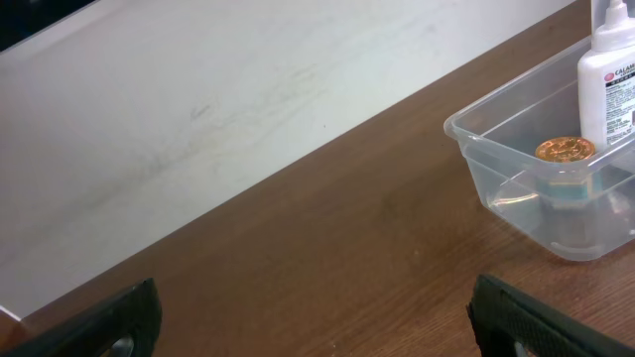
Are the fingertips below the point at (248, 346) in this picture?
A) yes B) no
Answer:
B
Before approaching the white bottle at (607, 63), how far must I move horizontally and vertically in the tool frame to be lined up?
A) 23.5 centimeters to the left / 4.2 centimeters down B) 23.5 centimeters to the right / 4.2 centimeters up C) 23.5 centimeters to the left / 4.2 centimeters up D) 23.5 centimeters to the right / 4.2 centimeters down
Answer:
B
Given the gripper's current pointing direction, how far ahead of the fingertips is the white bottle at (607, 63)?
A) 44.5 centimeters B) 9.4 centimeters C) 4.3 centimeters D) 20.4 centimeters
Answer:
D
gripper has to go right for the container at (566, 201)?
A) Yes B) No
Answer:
A
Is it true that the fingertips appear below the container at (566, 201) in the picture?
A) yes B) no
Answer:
A
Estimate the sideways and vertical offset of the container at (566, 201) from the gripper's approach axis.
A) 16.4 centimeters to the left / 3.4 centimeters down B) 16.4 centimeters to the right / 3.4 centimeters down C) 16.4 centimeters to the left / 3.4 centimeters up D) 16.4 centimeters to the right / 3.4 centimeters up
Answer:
B
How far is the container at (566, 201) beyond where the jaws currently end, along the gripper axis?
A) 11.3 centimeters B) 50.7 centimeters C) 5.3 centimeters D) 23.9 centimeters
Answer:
A
